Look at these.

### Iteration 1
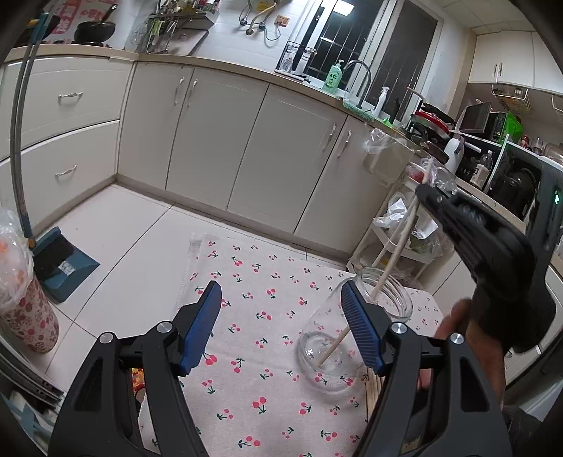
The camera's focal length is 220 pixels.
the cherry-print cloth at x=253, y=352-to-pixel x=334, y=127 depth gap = 0.688 metres
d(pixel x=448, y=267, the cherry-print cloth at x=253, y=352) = 1.123 metres

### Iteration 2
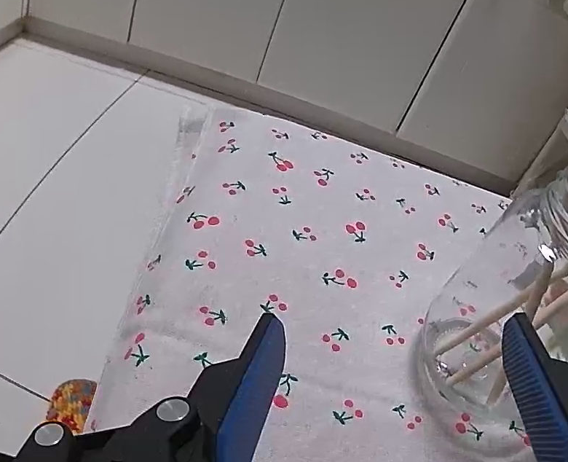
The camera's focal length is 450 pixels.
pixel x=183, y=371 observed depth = 0.187 metres
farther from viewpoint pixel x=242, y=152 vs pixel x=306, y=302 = pixel x=242, y=152
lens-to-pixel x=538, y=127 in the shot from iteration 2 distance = 0.975 metres
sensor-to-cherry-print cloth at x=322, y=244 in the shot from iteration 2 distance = 0.265 metres
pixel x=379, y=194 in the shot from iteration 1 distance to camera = 1.014 metres
